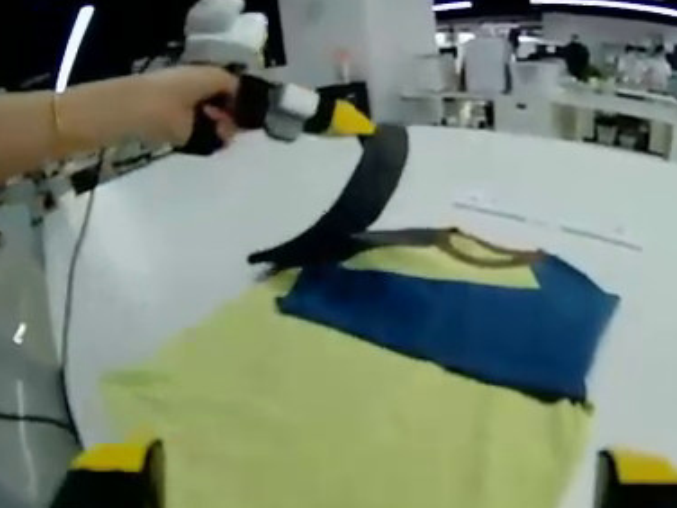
Query: Check which of the point at [424, 370] and the point at [431, 245] is farther from the camera.
Result: the point at [431, 245]
Query: How far is the point at [112, 272] located from the point at [312, 53]?
Result: around 317.5 cm
Query: Please tell me the depth of the point at [348, 8] as seen from the camera.
Result: around 271.0 cm
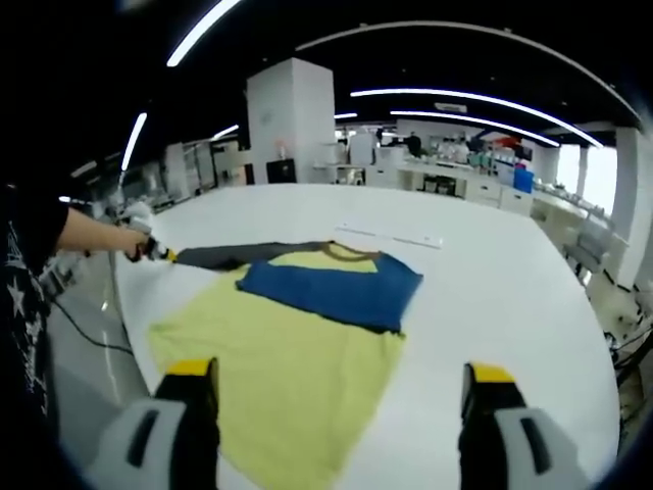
Query: Check which of the point at [342, 163] and the point at [520, 272] is farther from the camera.
Result: the point at [342, 163]
Query: How far is the point at [236, 178] located from the point at [191, 271]?
Result: around 596.2 cm
Query: Please tell me the depth of the point at [354, 341] as seen from the camera.
Result: around 26.2 cm
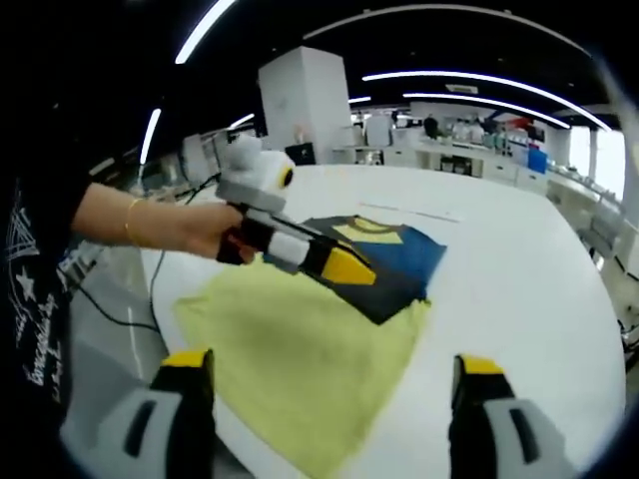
Query: Check which of the point at [494, 359] and the point at [381, 305] is farther from the camera.
Result: the point at [381, 305]
Query: How far is the point at [381, 305] located from the point at [494, 359]?
Result: around 16.4 cm
Query: Please tell me the depth of the point at [393, 333] as seen from the camera.
Result: around 22.6 cm
